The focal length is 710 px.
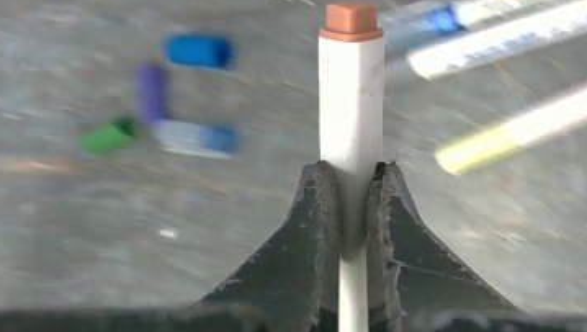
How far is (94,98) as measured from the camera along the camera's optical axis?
0.401 metres

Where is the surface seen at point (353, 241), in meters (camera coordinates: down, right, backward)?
(0.010, 0.009, -0.101)

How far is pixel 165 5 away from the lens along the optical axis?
374 millimetres

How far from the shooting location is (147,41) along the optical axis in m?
0.381

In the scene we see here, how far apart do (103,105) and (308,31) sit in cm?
13.4

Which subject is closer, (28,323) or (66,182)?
(28,323)

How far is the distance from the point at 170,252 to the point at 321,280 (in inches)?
11.27

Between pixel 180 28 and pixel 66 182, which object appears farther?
pixel 66 182

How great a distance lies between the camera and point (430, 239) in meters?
0.100

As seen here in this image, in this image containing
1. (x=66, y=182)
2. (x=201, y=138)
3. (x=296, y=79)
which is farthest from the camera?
(x=66, y=182)

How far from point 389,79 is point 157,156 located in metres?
0.136

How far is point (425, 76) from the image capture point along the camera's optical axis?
28.5 centimetres

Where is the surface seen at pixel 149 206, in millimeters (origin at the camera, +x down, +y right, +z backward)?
(20, -72, -375)

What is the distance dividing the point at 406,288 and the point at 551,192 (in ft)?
0.649

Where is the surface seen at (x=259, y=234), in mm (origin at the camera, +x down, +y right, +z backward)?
(31, -15, -337)

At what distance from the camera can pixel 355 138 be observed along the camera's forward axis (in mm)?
137

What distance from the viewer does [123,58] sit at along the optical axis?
0.389 m

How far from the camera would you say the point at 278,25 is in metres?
0.334

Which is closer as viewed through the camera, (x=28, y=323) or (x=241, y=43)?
(x=28, y=323)

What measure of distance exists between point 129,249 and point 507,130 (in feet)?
0.687

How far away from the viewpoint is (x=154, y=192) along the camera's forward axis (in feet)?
1.226

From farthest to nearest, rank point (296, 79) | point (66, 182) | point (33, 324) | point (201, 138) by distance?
point (66, 182)
point (201, 138)
point (296, 79)
point (33, 324)

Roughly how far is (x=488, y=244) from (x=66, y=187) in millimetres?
244
